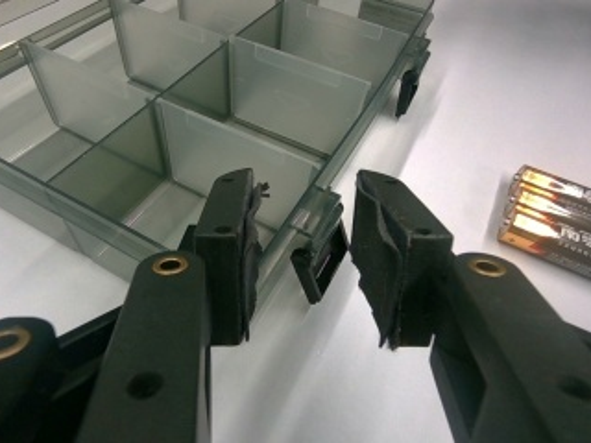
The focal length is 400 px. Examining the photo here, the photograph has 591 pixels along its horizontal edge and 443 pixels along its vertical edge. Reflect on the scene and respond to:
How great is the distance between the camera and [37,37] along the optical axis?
0.507ft

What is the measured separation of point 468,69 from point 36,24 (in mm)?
269

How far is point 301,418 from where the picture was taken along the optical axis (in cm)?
11.8

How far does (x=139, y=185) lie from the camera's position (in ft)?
0.493

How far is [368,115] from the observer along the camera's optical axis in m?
0.154

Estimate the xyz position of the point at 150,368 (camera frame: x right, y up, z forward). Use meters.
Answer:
(-0.018, -0.018, 0.048)

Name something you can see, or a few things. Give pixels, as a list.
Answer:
- small black latch (320, 264)

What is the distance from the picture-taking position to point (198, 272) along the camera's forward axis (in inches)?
2.58

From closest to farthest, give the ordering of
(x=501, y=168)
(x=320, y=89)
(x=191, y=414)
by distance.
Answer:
(x=191, y=414) → (x=320, y=89) → (x=501, y=168)

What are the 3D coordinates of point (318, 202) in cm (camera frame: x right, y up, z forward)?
(0.7, 0.6, 12.2)

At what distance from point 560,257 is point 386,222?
10.9cm

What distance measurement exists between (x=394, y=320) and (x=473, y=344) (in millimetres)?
22

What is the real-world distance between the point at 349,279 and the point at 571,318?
0.270ft

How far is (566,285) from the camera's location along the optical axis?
0.160 meters

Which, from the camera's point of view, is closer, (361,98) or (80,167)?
(80,167)

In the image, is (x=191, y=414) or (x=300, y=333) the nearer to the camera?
(x=191, y=414)

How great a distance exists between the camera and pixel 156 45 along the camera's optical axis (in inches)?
7.23

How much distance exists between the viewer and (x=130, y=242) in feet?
0.338
